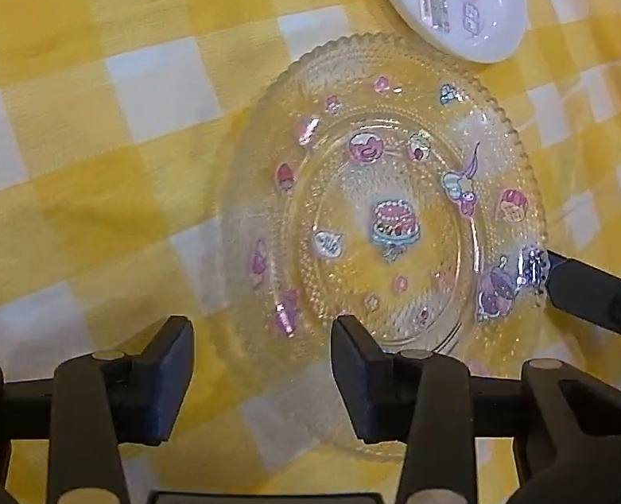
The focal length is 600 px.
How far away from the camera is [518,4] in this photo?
0.845ft

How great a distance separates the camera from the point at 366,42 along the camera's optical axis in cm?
21.7

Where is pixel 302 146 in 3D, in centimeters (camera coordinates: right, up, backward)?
(-0.3, 3.5, -19.6)

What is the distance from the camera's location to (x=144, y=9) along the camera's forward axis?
16.8 centimetres

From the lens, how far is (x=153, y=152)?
0.551ft

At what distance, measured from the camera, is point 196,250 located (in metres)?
0.174

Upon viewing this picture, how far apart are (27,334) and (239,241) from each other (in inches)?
2.75

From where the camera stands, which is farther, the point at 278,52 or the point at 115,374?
the point at 278,52

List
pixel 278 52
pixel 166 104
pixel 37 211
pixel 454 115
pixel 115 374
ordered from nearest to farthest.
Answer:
pixel 115 374
pixel 37 211
pixel 166 104
pixel 278 52
pixel 454 115

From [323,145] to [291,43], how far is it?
38 millimetres

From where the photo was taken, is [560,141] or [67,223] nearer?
[67,223]

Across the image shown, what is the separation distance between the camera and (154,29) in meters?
0.170

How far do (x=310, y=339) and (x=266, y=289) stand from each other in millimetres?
23

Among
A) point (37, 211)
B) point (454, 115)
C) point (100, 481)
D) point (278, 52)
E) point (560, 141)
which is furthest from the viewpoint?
point (560, 141)

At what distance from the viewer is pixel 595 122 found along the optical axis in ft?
1.013

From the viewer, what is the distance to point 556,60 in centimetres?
29.3

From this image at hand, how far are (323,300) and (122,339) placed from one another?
68mm

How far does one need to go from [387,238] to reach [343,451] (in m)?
0.078

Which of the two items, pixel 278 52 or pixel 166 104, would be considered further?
pixel 278 52

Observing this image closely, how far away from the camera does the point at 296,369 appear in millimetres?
189

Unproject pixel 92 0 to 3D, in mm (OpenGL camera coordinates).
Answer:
(-65, 75, -159)

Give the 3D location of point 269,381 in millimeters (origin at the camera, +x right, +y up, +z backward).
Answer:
(-13, -41, -184)

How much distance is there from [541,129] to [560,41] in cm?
6.5
